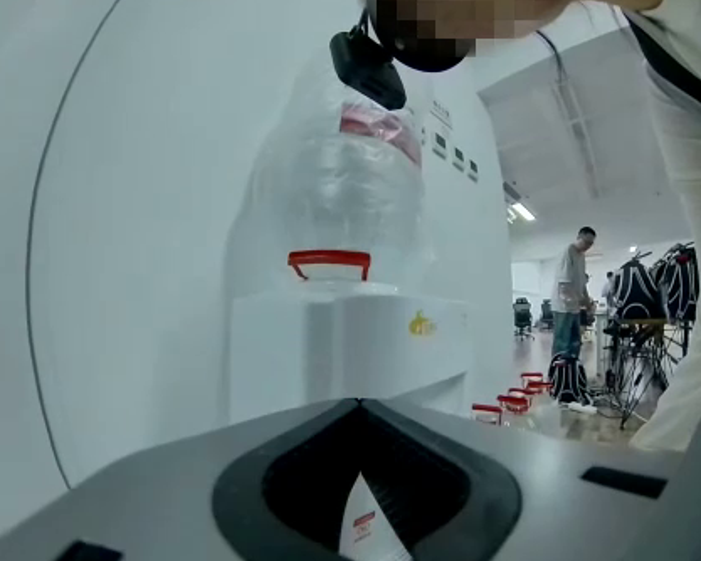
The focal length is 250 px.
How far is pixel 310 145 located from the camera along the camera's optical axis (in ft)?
1.178

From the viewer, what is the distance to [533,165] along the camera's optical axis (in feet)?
11.535

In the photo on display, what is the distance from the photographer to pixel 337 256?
34.8cm

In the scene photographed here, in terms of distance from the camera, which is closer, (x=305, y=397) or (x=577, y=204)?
(x=305, y=397)

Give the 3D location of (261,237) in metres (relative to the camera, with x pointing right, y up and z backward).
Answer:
(-0.152, 0.072, -0.417)

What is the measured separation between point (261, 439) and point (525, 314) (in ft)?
20.055

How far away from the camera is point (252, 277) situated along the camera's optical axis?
441 millimetres

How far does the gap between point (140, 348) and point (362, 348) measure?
1.163ft

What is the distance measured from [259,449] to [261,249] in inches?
15.33

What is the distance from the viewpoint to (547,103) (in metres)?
2.348

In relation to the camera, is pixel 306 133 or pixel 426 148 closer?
pixel 306 133

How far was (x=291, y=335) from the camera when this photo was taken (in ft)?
0.761

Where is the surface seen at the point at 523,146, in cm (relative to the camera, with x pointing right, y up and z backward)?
(271.9, 212.3, -319.8)

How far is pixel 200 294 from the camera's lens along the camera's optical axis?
39.5 centimetres

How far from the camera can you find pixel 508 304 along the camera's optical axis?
4.076 feet

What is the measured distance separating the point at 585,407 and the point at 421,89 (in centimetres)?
277.3

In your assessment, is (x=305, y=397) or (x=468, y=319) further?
(x=468, y=319)

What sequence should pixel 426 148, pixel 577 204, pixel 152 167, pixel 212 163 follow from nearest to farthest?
1. pixel 152 167
2. pixel 212 163
3. pixel 426 148
4. pixel 577 204

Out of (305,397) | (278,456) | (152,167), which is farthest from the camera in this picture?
(152,167)

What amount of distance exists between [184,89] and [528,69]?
186.4 cm

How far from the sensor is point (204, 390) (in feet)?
1.257

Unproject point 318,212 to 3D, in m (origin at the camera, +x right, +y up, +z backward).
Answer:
(-0.046, 0.096, -0.350)

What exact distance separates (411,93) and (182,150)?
0.440 metres
